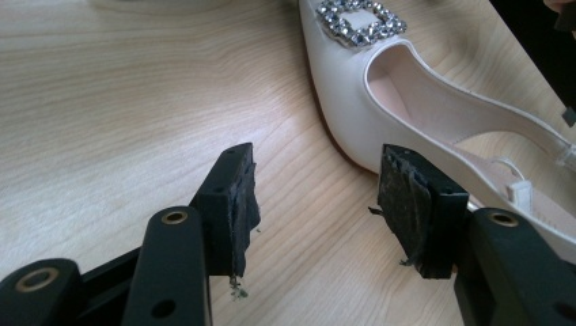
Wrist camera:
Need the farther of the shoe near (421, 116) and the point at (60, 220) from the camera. It's the shoe near (421, 116).
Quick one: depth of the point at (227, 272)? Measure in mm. About 77 millimetres from the camera.
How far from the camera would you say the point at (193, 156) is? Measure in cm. The camera is 14.2 centimetres from the point at (193, 156).
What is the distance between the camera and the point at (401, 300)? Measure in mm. 170 millimetres from the camera.
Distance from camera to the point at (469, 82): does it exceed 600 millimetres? No.
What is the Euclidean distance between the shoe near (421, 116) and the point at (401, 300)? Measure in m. Estimated: 0.121 metres.
